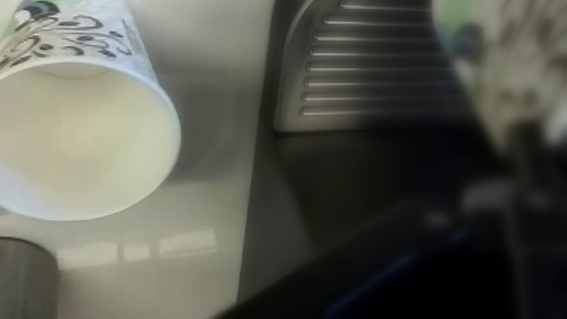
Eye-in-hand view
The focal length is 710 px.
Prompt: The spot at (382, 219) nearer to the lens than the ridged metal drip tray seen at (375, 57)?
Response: yes

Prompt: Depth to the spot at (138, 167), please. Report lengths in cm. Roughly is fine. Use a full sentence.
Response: The spot at (138, 167) sits 37 centimetres from the camera.

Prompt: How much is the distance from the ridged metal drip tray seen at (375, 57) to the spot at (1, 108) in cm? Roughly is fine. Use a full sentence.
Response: Going straight from the ridged metal drip tray seen at (375, 57) to the spot at (1, 108) covers 20 centimetres.

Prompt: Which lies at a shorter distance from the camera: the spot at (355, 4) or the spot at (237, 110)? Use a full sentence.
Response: From the camera's viewpoint, the closer of the spot at (355, 4) and the spot at (237, 110) is the spot at (355, 4).

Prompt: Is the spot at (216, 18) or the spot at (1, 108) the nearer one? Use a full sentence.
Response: Between the spot at (216, 18) and the spot at (1, 108), the lens is nearest to the spot at (1, 108).

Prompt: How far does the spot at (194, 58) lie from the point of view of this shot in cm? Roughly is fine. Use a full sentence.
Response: The distance from the camera to the spot at (194, 58) is 45 centimetres.

